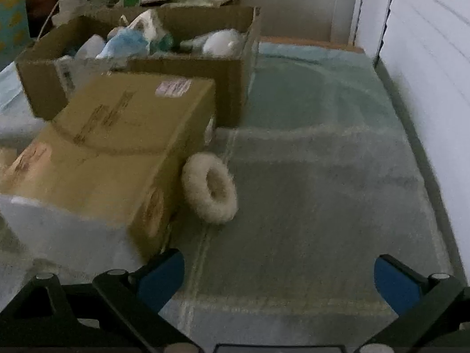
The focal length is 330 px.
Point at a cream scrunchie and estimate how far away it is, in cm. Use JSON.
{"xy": [198, 181], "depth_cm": 17.4}
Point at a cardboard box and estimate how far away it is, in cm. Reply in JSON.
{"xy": [92, 196], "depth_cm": 13.1}
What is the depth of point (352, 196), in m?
0.215
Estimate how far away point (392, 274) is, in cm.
11.7
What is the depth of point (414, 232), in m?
0.200
